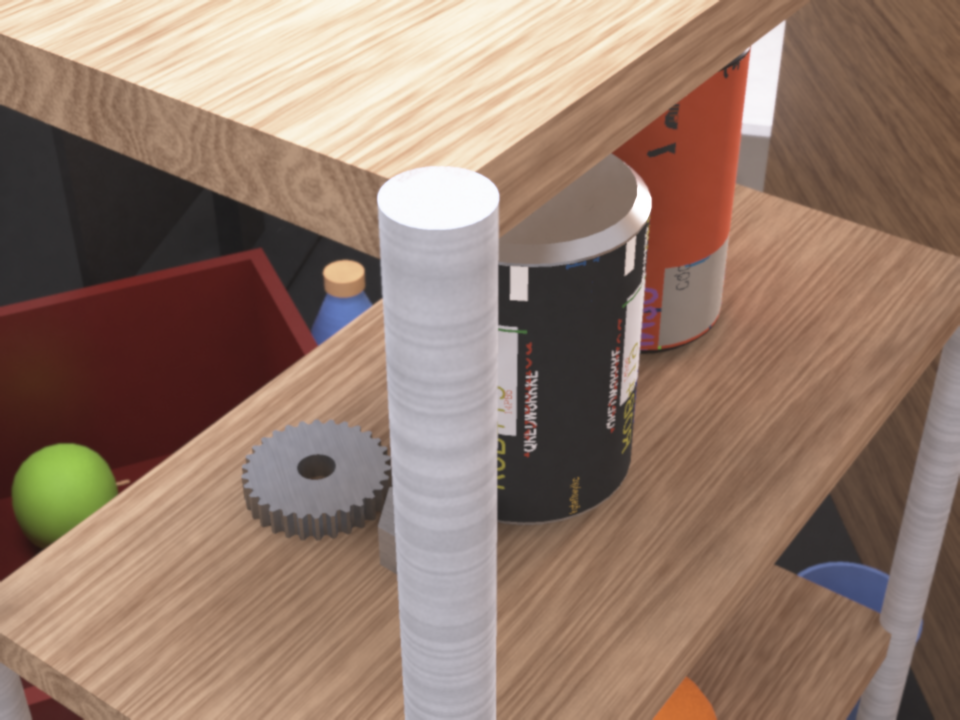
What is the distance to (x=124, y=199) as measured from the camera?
1201 millimetres

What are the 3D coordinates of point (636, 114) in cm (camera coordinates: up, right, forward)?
(4.8, 3.1, 28.7)

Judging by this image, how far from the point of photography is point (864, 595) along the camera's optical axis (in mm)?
974

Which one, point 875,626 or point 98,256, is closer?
point 875,626

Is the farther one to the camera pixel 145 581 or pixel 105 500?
pixel 105 500

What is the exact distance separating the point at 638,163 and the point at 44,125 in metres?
1.28

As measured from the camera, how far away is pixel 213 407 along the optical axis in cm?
118.3

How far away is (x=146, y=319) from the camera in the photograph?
1110 millimetres

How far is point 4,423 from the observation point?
43.74 inches

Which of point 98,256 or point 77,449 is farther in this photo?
point 98,256

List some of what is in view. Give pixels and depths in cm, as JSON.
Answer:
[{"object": "gear", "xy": [321, 500], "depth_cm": 48.0}]

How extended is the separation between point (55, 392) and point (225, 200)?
32.3cm

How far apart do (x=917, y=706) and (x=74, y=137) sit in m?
0.73

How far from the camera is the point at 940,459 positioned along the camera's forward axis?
0.66 m

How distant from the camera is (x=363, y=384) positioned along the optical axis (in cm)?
54.5

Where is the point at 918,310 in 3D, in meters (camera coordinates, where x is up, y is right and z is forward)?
(0.020, 0.174, 0.582)

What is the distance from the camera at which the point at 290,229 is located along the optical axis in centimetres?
145.1

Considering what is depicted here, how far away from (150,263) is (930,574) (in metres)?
0.90
